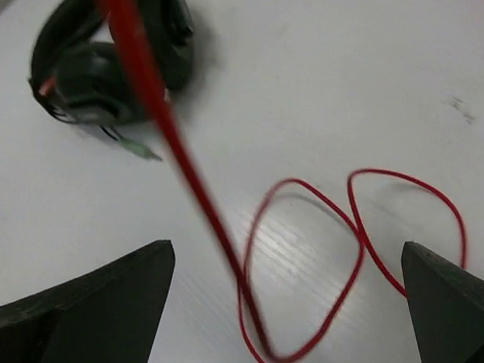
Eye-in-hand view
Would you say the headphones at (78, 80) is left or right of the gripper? left
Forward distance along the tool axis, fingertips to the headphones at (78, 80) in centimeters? 18.4 centimetres
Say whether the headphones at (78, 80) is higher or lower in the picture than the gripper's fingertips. higher
